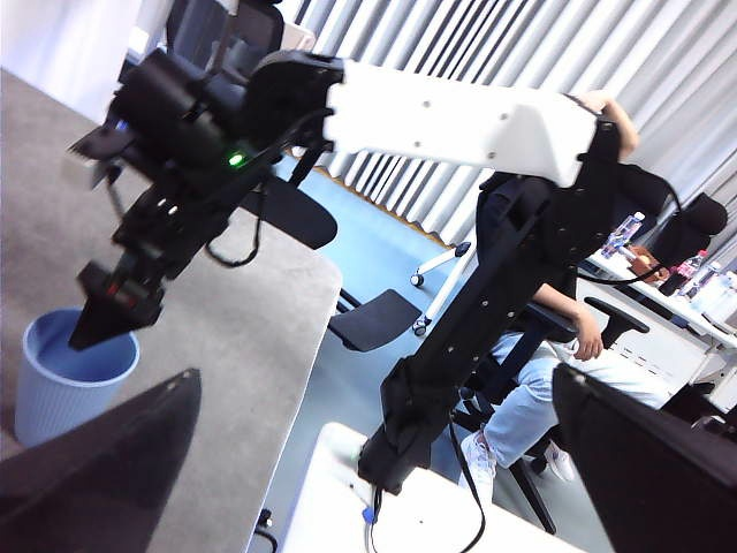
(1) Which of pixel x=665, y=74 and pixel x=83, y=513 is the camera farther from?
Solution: Pixel x=665, y=74
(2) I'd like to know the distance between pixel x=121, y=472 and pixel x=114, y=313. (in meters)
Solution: 0.3 m
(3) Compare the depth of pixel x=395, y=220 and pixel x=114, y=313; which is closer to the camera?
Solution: Pixel x=114, y=313
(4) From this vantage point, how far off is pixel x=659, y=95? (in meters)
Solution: 2.9 m
